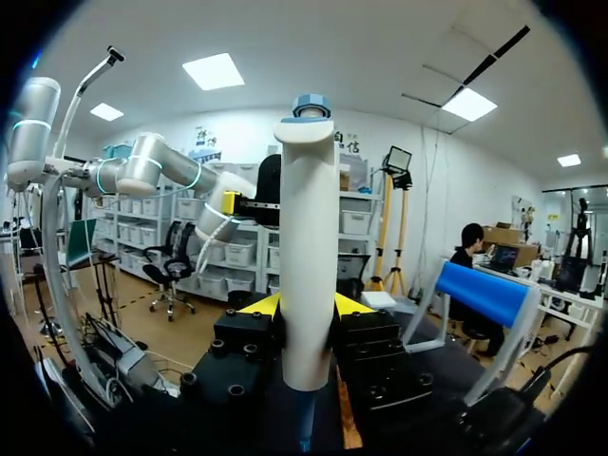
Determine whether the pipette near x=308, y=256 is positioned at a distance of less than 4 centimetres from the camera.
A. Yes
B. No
B
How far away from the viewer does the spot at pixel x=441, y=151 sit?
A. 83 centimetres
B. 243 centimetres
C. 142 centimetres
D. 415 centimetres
B
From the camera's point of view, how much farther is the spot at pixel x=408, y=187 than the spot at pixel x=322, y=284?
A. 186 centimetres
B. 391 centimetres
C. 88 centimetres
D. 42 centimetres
A
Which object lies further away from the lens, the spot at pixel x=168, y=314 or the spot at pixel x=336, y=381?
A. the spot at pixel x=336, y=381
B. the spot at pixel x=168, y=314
B
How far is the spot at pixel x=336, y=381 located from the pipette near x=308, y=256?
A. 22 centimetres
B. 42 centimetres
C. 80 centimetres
B
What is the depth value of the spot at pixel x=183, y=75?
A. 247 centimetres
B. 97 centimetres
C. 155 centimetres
C
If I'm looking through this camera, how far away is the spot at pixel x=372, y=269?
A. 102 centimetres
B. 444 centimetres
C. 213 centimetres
C
